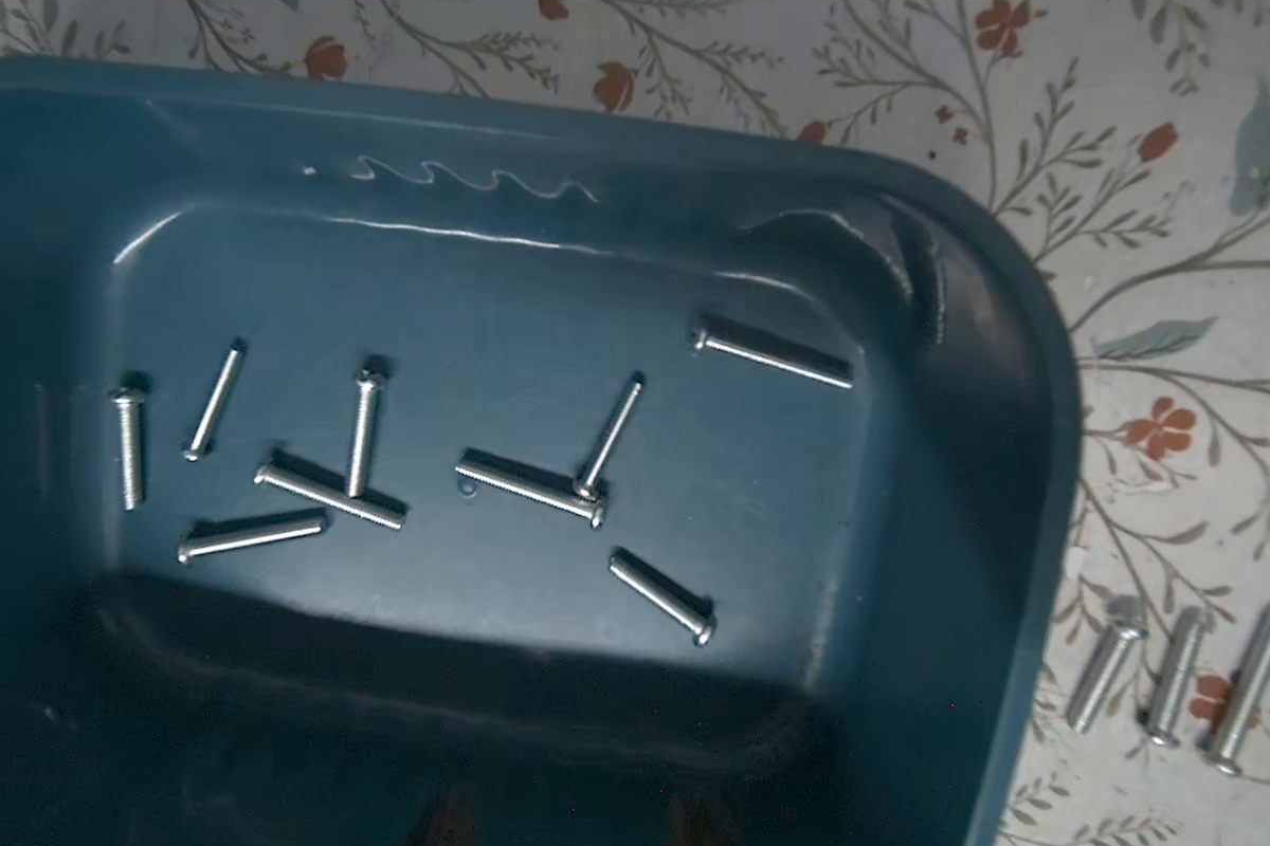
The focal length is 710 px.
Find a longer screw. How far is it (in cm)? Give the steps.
Pixel: (126, 394)
Edge pixels: (128, 385), (128, 510)
Span in the image = 510 − 385 = 125 px
True span ≈ 3.5 cm
Distance = focal length × true span ÷ span in the image = 710 × 3.5 ÷ 125 = 19.9 cm
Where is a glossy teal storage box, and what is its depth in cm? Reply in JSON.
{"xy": [182, 742], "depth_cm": 20.0}
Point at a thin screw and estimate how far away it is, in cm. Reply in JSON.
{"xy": [1269, 637], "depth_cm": 19.2}
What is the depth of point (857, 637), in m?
0.20
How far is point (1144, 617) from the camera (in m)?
0.20
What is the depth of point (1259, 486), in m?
0.19
